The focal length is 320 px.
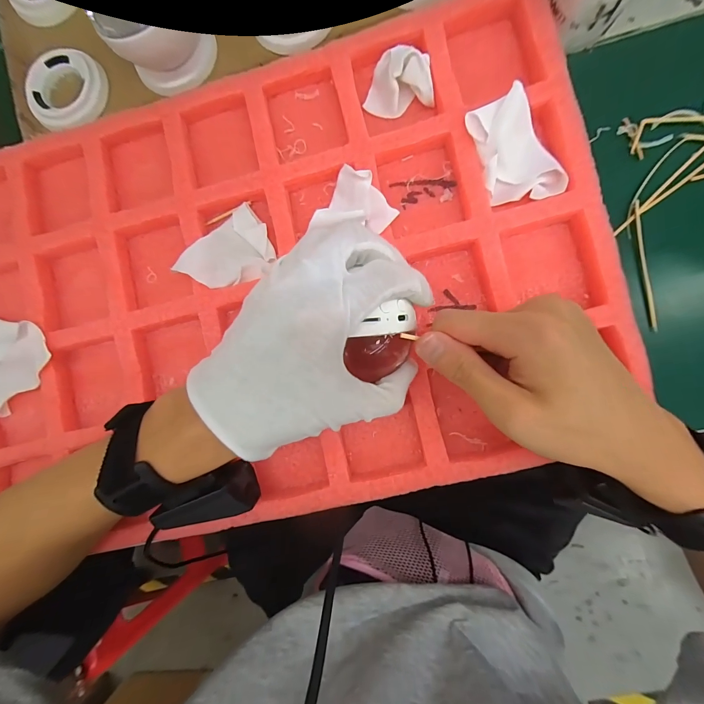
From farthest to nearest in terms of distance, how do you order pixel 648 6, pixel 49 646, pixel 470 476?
1. pixel 49 646
2. pixel 648 6
3. pixel 470 476

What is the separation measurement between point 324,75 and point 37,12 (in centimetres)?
28.9

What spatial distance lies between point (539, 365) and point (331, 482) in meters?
0.152

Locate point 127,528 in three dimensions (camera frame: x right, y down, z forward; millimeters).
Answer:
(-173, 136, 245)

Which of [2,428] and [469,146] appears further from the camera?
[2,428]

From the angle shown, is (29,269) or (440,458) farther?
(29,269)

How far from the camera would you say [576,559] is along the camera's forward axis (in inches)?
36.78

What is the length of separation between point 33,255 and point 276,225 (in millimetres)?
199

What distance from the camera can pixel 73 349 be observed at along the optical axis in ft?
0.805

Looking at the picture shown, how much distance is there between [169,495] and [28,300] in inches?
8.08

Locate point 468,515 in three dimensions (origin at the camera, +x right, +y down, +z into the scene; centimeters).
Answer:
(16.8, 23.6, 46.0)

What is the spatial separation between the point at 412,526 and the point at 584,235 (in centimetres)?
36.7

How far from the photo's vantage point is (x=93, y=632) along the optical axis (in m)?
0.526

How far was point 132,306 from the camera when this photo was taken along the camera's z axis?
247 mm

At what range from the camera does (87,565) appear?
1.706ft

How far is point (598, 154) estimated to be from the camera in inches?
9.63

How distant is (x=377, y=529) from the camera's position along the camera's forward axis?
1.346 ft

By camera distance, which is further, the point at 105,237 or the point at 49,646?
the point at 49,646

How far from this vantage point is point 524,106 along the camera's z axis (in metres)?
0.214

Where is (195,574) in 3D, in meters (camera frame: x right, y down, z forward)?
(-0.419, 0.597, 0.855)

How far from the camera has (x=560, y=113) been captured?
213 millimetres

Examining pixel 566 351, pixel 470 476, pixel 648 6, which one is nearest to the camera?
pixel 566 351

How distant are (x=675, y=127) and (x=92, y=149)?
0.446m
